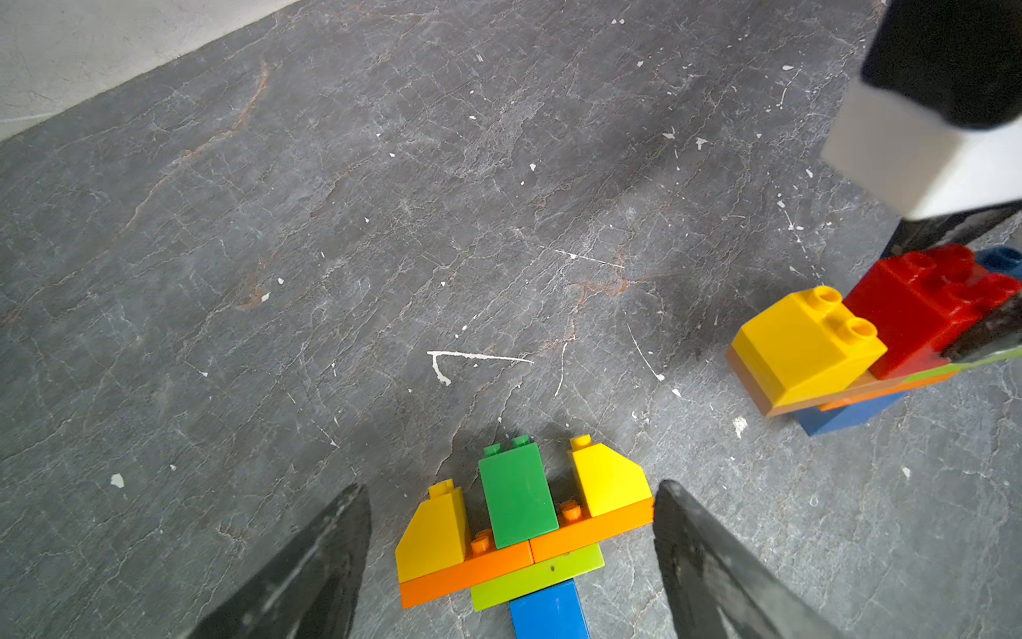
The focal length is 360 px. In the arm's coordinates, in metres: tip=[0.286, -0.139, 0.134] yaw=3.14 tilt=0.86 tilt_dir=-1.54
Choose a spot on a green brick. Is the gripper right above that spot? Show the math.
Green brick: pixel (517, 493)
Spot straight below the gripper: (516, 487)
Offset right in the picture: about 0.000 m
Offset up in the picture: about -0.002 m
Picture right, in the arm's axes = (cos(yaw), sin(yaw)) = (cos(3.14), sin(3.14)) = (-1.000, 0.002)
Picture up, in the arm's axes = (-sin(yaw), cos(yaw)) = (-0.002, -1.000)
Move = offset right * picture right + offset up * picture up = 0.000 * (-1.000, 0.002) + (-0.002) * (-0.002, -1.000) = (0.000, 0.002) m
Target = tip + move = (0.286, -0.139) + (0.000, 0.002) = (0.286, -0.137) m
Distance to move = sqrt(0.000^2 + 0.002^2) = 0.002 m
Lined up (within 0.02 m)? 0.002 < 0.02, so yes
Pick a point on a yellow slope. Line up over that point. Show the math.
Yellow slope: pixel (807, 342)
Spot straight below the gripper: (516, 487)
Offset right in the picture: about 0.118 m
Offset up in the picture: about 0.051 m
Picture right, in the arm's axes = (cos(yaw), sin(yaw)) = (cos(3.14), sin(3.14)) = (-1.000, 0.002)
Picture up, in the arm's axes = (-sin(yaw), cos(yaw)) = (-0.002, -1.000)
Move = offset right * picture right + offset up * picture up = 0.118 * (-1.000, 0.002) + 0.051 * (-0.002, -1.000) = (-0.118, -0.051) m
Target = tip + move = (0.286, -0.139) + (-0.118, -0.051) = (0.168, -0.190) m
Distance to move = sqrt((-0.118)^2 + (-0.051)^2) = 0.129 m
Lined up already (within 0.02 m)? 0.129 >= 0.02, so no
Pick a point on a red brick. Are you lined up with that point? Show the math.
Red brick: pixel (919, 309)
Spot straight below the gripper: (516, 487)
Offset right in the picture: about 0.156 m
Offset up in the picture: about 0.060 m
Picture right, in the arm's axes = (cos(yaw), sin(yaw)) = (cos(3.14), sin(3.14)) = (-1.000, 0.002)
Picture up, in the arm's axes = (-sin(yaw), cos(yaw)) = (-0.002, -1.000)
Move = offset right * picture right + offset up * picture up = 0.156 * (-1.000, 0.002) + 0.060 * (-0.002, -1.000) = (-0.156, -0.060) m
Target = tip + move = (0.286, -0.139) + (-0.156, -0.060) = (0.130, -0.199) m
Distance to move = sqrt((-0.156)^2 + (-0.060)^2) = 0.167 m
Lined up (within 0.02 m)? 0.167 >= 0.02, so no
